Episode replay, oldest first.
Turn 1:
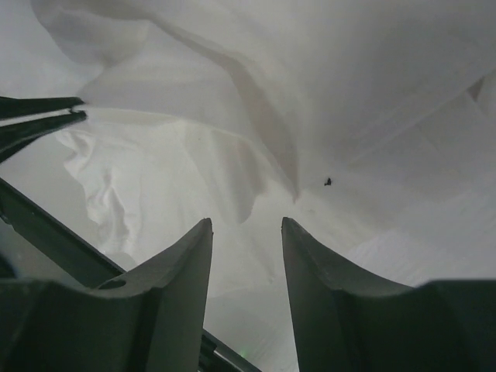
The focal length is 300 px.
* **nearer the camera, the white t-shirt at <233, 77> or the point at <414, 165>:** point at <414, 165>
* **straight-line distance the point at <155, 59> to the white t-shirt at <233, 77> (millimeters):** 48
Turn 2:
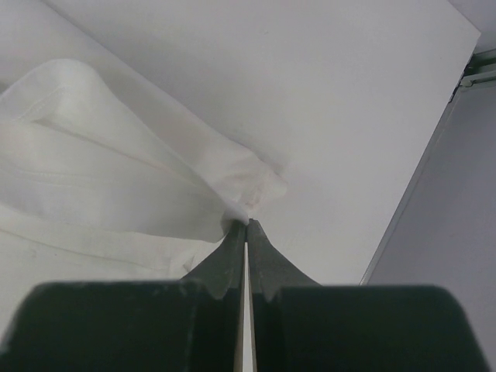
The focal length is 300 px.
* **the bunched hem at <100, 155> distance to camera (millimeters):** 227
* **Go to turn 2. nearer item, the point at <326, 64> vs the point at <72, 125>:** point at <72, 125>
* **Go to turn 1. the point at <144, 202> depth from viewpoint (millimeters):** 289
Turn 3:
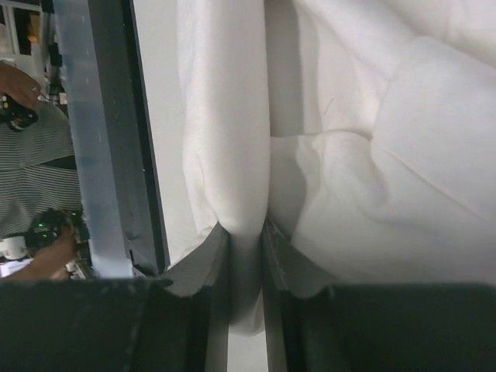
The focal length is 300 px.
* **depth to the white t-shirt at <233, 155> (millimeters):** 127
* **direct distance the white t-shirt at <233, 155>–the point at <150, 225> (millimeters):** 240
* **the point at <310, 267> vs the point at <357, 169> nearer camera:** point at <310, 267>
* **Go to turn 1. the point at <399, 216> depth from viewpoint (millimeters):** 163
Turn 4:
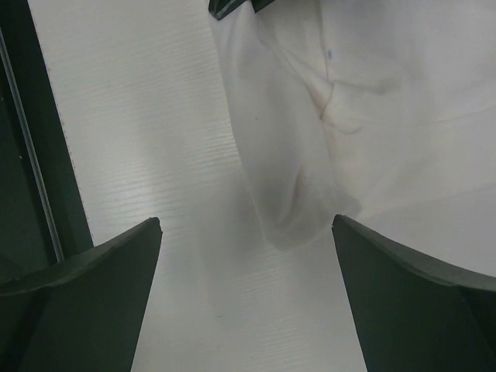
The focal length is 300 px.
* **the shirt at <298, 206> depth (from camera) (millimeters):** 241
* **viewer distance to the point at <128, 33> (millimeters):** 242
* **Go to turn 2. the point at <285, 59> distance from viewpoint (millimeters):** 277
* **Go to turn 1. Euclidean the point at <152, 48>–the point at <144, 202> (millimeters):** 156
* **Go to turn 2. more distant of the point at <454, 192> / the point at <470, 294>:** point at <454, 192>
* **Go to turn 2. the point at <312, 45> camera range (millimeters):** 285
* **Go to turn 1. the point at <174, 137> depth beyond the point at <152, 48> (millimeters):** 45
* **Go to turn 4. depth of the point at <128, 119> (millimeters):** 247
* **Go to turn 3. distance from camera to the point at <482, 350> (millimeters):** 29
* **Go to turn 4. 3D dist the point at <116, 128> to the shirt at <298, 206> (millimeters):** 161
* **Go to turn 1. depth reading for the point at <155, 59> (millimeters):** 174
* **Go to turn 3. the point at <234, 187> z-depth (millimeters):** 127
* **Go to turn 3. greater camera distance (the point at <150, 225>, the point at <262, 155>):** point at <150, 225>
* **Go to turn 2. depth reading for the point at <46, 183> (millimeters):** 225
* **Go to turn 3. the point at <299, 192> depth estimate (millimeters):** 139
